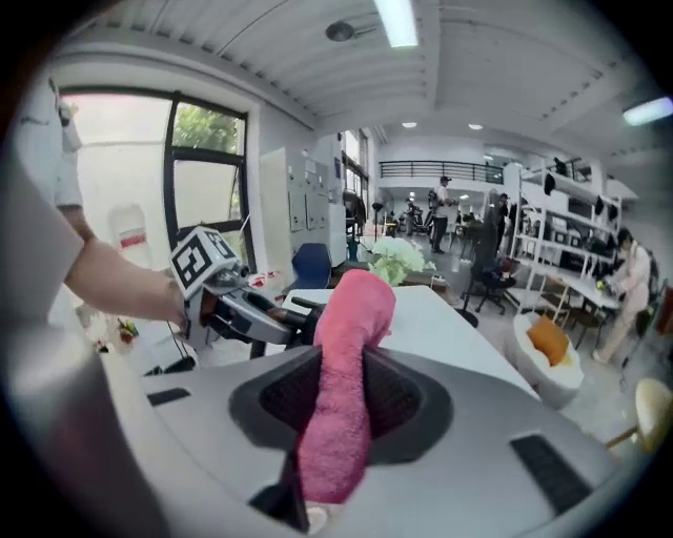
The cloth seen at (343, 367) lies at roughly 0.08 m from the camera.
The Euclidean distance from the spot at pixel (319, 119) to the cloth seen at (343, 367) measures 3.43 m.
Measured from the camera, the closer of the spot at pixel (252, 136) and the spot at pixel (319, 119) is the spot at pixel (252, 136).
Looking at the spot at pixel (459, 273) and the spot at pixel (236, 197), the one further back is the spot at pixel (459, 273).
The depth of the spot at pixel (398, 315) is 0.55 m.
Seen from the camera, the spot at pixel (305, 186) lies at a depth of 1.75 m.
The spot at pixel (415, 318) lies at roughly 0.53 m from the camera.
